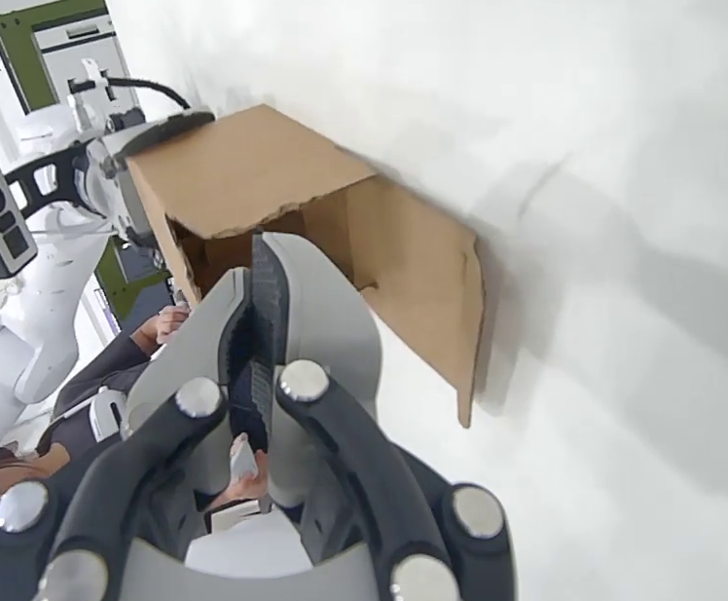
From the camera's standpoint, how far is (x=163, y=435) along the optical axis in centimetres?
7.4

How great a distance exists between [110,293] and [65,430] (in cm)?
31.8

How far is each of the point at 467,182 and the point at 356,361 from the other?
0.252ft

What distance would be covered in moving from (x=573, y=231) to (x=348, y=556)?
9.2cm

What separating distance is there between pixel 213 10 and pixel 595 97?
0.241 meters

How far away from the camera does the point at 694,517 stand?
0.128 metres

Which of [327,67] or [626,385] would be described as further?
[327,67]

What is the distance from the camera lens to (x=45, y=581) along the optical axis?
5.2 centimetres

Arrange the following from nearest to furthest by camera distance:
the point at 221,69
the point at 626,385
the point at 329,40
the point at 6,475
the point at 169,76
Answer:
1. the point at 626,385
2. the point at 329,40
3. the point at 221,69
4. the point at 169,76
5. the point at 6,475

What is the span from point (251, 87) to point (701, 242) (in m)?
0.232

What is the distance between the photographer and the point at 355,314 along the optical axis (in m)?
0.096

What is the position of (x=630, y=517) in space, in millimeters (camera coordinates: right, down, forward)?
(76, 63, 150)

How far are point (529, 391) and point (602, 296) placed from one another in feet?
0.170

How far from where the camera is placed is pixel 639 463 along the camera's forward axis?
0.137 m

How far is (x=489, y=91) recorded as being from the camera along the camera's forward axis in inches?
4.78

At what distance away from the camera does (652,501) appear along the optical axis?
0.139 m

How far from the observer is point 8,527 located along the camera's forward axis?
61 millimetres

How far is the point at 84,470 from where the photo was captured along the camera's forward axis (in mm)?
70

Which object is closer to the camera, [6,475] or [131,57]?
[131,57]

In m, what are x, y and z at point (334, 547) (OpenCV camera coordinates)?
(-0.005, 0.041, 0.080)

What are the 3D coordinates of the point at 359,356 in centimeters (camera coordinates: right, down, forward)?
(-0.2, 1.1, 9.2)

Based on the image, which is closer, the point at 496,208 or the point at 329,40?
the point at 496,208

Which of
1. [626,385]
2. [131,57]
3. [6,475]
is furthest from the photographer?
[6,475]
